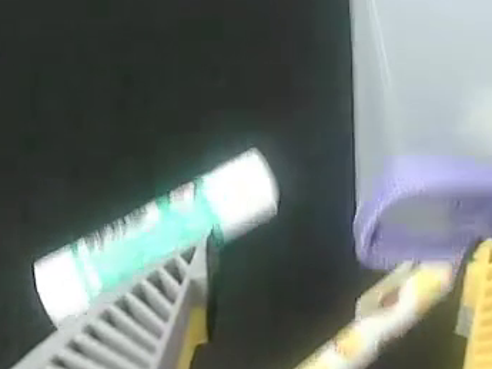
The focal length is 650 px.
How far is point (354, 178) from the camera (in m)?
0.250
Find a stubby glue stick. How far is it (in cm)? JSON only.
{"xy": [157, 232], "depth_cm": 23.4}
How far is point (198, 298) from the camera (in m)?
0.119
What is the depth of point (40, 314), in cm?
23.0
